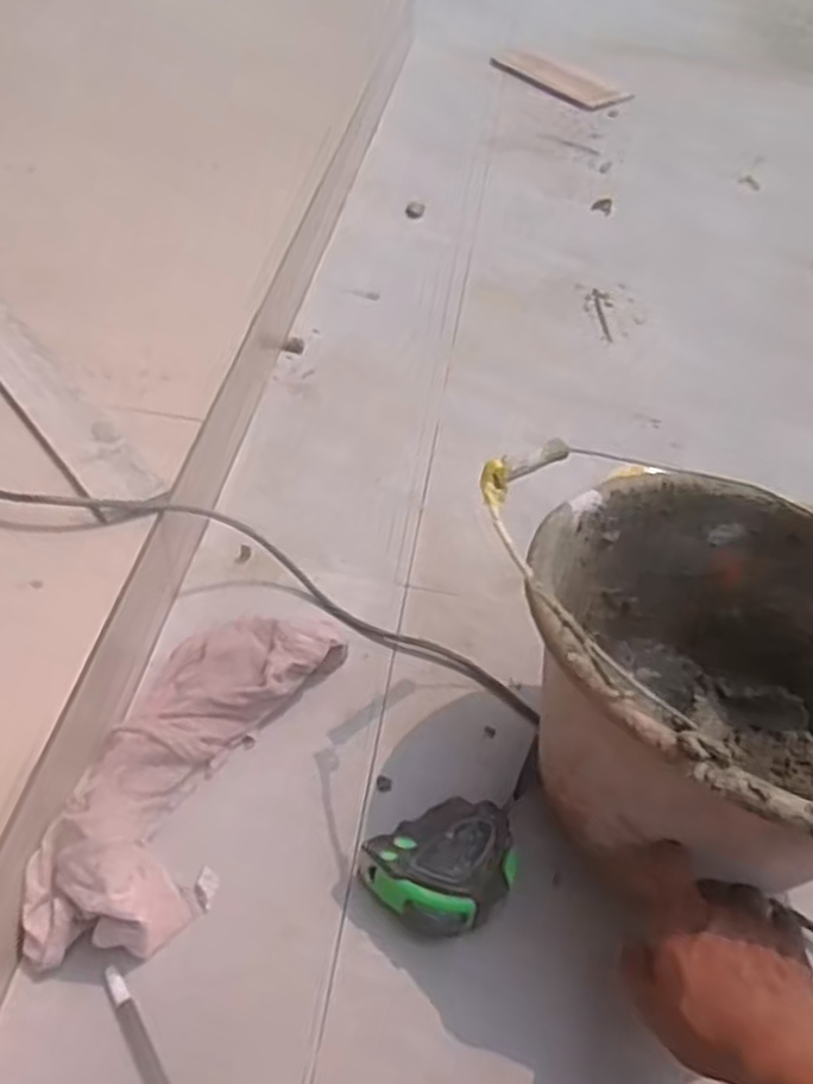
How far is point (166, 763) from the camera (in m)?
0.56
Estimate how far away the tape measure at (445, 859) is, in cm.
57.5
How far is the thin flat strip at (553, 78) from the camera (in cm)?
157.4
